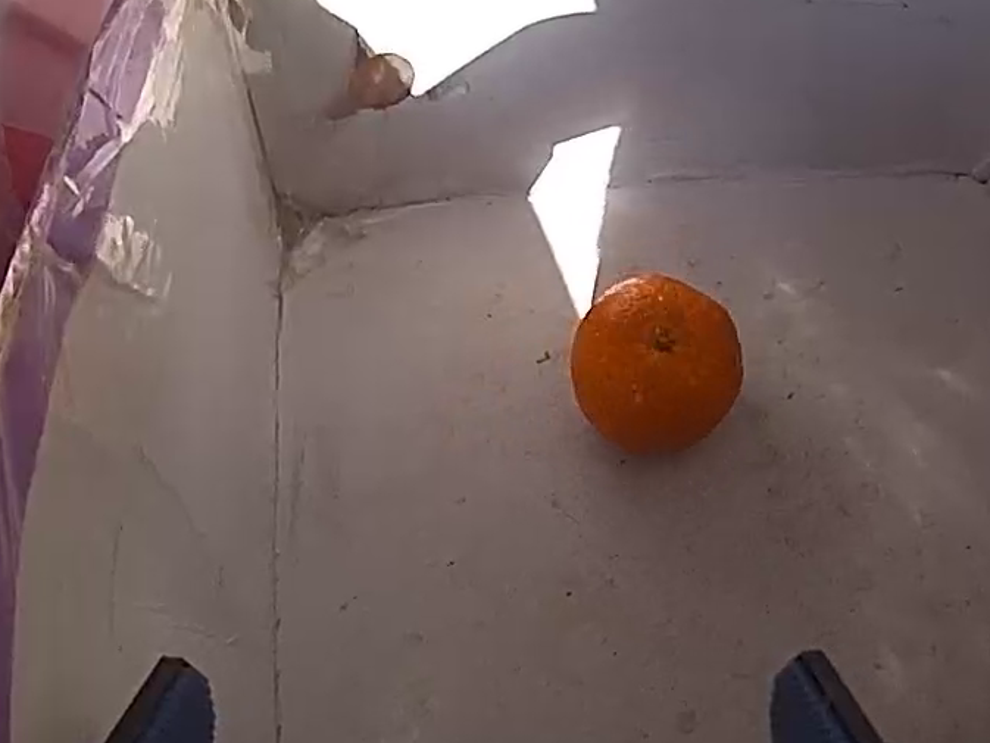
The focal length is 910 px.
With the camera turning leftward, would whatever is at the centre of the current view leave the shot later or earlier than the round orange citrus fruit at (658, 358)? later
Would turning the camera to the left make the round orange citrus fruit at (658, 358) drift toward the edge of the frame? yes
